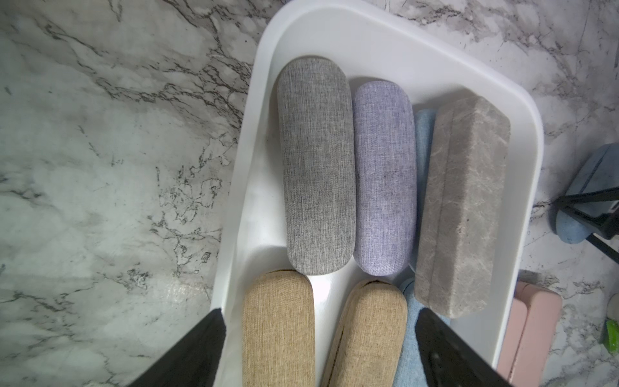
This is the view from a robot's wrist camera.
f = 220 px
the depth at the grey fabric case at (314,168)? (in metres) ~0.159 m
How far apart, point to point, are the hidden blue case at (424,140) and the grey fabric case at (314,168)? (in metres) ~0.106 m
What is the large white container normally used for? It is used for holding or carrying items together.
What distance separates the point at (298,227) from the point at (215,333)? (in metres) ~0.087 m
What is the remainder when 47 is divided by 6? Five
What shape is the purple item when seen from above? Long with rounded ends
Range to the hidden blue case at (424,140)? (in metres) ~0.192 m
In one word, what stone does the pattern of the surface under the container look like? Marble
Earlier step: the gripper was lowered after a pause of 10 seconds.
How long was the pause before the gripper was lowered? The pause lasted 10 seconds.
